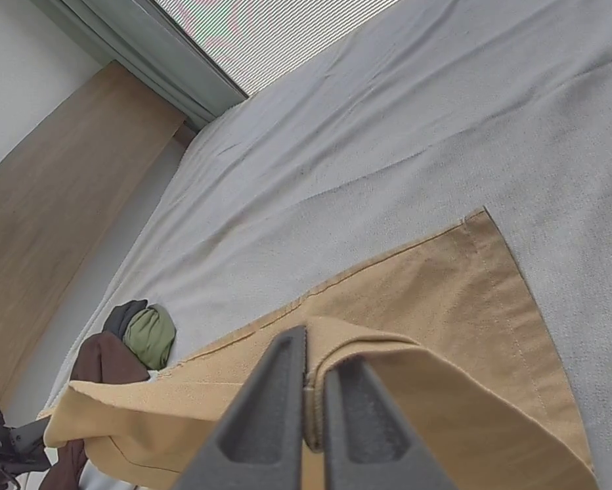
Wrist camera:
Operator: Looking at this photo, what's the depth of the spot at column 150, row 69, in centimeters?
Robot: Roughly 110.5 cm.
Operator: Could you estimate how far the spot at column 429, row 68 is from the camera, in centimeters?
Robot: Roughly 47.7 cm.
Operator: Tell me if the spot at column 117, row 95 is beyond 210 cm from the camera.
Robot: No.
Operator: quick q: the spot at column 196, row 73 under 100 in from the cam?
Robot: Yes.
